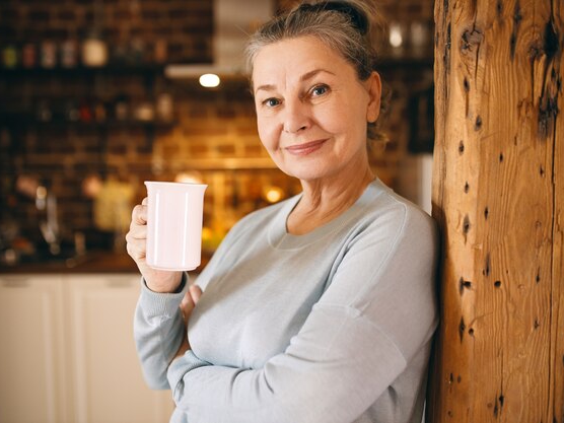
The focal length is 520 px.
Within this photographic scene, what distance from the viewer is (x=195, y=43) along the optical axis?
10.9 ft

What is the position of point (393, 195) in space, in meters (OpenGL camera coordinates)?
(0.21, 0.03, -0.97)

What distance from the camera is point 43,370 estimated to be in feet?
8.70

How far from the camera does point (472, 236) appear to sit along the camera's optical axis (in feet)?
2.78

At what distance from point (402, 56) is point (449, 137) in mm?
2361

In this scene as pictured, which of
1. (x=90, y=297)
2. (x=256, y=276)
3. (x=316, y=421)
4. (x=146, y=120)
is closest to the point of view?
(x=316, y=421)

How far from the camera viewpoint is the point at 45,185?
3350 mm

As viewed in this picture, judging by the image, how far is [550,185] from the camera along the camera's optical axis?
833 mm

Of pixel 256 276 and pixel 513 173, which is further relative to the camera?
pixel 256 276

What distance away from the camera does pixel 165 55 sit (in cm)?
327

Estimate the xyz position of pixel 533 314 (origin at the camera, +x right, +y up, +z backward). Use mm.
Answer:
(407, -168, -850)

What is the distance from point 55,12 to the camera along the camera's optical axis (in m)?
3.29

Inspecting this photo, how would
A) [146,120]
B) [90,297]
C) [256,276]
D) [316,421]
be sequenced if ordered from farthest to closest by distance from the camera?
[146,120]
[90,297]
[256,276]
[316,421]

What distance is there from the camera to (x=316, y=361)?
0.78 m

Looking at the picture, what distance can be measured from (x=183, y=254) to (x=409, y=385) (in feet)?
1.52

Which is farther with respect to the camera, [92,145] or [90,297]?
[92,145]

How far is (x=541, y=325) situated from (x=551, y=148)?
0.29 m

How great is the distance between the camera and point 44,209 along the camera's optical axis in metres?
3.36

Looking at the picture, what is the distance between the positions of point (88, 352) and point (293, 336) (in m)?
2.08

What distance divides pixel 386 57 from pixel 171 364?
97.2 inches

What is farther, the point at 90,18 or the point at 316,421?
the point at 90,18

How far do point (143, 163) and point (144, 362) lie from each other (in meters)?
2.40

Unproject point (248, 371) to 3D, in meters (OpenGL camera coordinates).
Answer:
(-0.06, -0.27, -0.88)
